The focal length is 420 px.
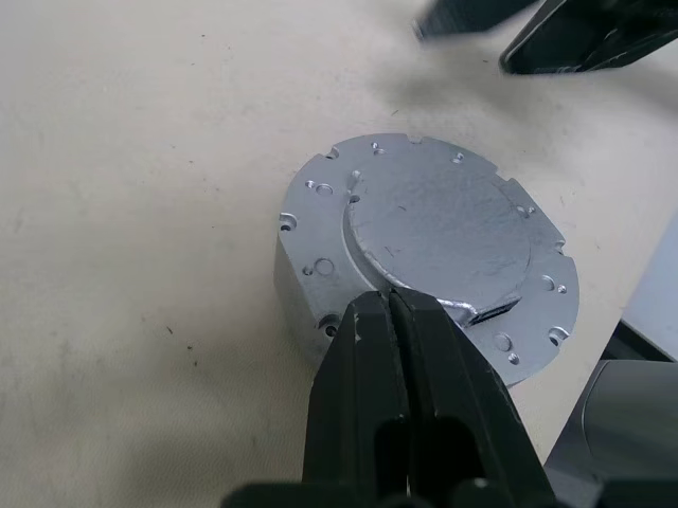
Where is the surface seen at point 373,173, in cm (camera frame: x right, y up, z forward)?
(1.0, 2.6, 12.8)

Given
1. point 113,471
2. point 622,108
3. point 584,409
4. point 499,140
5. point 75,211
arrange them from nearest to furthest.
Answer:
point 113,471 → point 75,211 → point 499,140 → point 622,108 → point 584,409

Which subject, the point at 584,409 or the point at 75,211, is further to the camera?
the point at 584,409

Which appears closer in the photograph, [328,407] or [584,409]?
[328,407]

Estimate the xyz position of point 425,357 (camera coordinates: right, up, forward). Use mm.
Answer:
(14, -16, 67)

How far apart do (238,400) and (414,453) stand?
0.063 metres

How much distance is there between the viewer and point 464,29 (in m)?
0.145

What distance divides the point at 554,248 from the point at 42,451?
0.484ft

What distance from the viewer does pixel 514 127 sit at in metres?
0.214

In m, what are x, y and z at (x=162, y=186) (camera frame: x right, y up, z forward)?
(-0.061, 0.025, 0.143)

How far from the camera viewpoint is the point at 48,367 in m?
0.105

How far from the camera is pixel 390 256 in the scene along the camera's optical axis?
4.27 inches

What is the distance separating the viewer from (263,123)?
0.171m

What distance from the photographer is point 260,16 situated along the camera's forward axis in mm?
211

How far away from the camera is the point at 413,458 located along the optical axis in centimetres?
6.4

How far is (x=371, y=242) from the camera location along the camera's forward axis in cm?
11.0

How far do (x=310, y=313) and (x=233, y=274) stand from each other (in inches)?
1.60

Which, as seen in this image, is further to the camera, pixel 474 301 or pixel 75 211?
pixel 75 211

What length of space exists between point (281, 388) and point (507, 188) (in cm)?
9.6

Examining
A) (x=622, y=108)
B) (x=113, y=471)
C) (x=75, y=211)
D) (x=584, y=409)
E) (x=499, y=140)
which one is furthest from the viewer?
(x=584, y=409)

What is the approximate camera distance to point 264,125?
170 mm

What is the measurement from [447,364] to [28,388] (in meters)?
0.102

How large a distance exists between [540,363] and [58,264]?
0.137 metres
